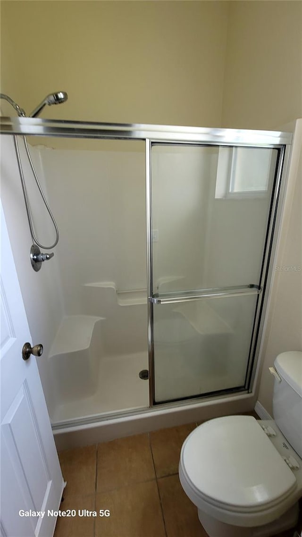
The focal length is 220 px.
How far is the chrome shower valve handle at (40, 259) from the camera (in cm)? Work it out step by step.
Opposite edges: (45, 252), (36, 272)
Physical span ≈ 12.9 cm
Span in pixels = √((45 − 36)² + (272 − 252)²) = 22 px
Distance = focal length × physical span / span in pixels = 220 × 12.9 / 22 = 129.0 cm
